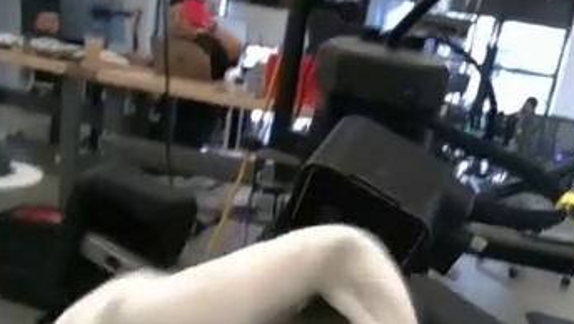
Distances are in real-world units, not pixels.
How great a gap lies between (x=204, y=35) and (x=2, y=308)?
1.53 metres

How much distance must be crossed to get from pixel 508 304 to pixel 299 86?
99.94 inches

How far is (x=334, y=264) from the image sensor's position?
0.310 feet

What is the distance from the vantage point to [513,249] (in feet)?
3.58

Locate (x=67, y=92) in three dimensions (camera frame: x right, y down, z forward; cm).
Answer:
(-100.8, -31.4, 263.4)

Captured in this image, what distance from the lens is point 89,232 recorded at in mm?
212

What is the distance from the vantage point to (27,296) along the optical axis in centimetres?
228.8

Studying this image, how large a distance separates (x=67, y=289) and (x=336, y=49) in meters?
0.15

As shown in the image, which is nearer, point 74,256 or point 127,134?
point 74,256

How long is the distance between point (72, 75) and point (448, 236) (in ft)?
8.73

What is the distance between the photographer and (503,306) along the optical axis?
10.057 feet

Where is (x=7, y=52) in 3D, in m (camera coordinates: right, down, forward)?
(-1.243, -0.482, 2.580)

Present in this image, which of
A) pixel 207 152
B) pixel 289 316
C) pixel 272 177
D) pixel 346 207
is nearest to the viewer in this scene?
pixel 289 316

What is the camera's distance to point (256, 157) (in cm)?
122.9

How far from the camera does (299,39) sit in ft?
3.85

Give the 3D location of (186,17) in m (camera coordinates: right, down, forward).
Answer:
(-0.500, -0.722, 2.856)

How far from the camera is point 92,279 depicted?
0.22 metres

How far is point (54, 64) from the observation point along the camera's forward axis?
8.329ft

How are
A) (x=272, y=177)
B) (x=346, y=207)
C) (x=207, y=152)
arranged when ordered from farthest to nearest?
(x=207, y=152), (x=272, y=177), (x=346, y=207)

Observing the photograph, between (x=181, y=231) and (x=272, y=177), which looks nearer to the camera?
(x=181, y=231)

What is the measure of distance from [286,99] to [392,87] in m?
0.96

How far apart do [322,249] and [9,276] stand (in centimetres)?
253.2

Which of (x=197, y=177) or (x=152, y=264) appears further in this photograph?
(x=197, y=177)
